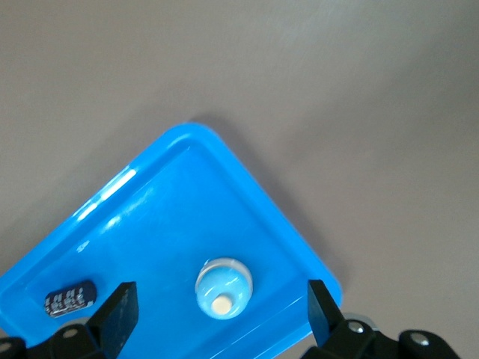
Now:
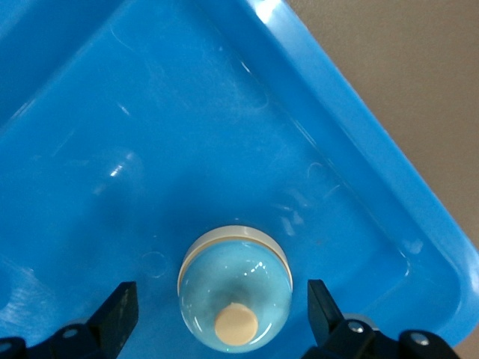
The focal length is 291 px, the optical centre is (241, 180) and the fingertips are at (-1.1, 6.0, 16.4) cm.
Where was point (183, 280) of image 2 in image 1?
[199, 283]
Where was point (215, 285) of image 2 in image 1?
[214, 287]
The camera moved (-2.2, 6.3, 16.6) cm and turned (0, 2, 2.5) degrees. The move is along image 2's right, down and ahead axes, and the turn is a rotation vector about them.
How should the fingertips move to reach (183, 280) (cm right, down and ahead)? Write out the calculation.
Match in image 1: (199, 283)
Lens distortion: small
Corrected for the turn = (199, 283) rotated by (0, -2, -2.5) degrees = (193, 286)
Parallax in x = 193 - 183 = 10 px
Pixels from centre = 193 - 241 = -48 px
Depth = (focal length * move right - pixels from centre * move ahead) / parallax = (291 * (-2.2) - (-48) * 16.6) / 10 = (-640.2 - (-796.8)) / 10 = 156.6 / 10 = 15.7 cm
Right of the camera = (x - centre x) * depth / focal length = (183 - 241) * 15.7 / 291 = -3.1 cm
Down from the camera = (y - centre y) * depth / focal length = (280 - 180) * 15.7 / 291 = 5.4 cm
From the fingertips = (right, down, depth) - fingertips = (-3.1, 5.4, 15.7) - (-1.1, 6.0, 16.4) = (-2.0, -0.6, -0.7) cm
Would closing now pinch that exact spot? maybe
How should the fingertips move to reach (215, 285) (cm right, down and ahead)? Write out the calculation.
Match in image 1: (214, 287)
Lens distortion: small
Corrected for the turn = (214, 287) rotated by (0, -2, -2.5) degrees = (208, 289)
Parallax in x = 208 - 215 = -7 px, too small to triangulate
Estimated depth ~ 13.8 cm
Right of the camera = (x - centre x) * depth / focal length = (215 - 241) * 13.8 / 291 = -1.2 cm
Down from the camera = (y - centre y) * depth / focal length = (285 - 180) * 13.8 / 291 = 5.0 cm
From the fingertips = (right, down, depth) - fingertips = (-1.2, 5.0, 13.8) - (-1.1, 6.0, 16.4) = (-0.1, -1.0, -2.6) cm
Would closing now pinch that exact spot? maybe
